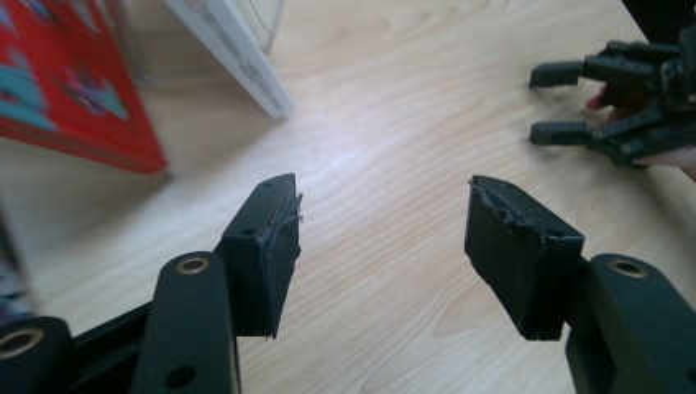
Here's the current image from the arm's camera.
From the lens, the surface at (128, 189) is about 19 cm away.
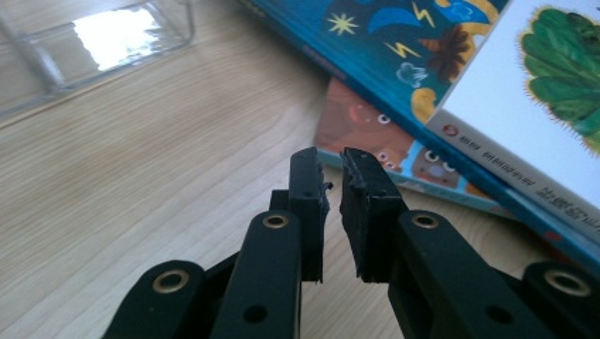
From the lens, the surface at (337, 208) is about 15 cm away.
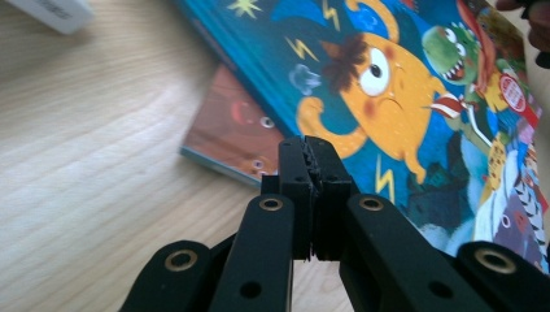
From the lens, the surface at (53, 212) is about 11 cm away.
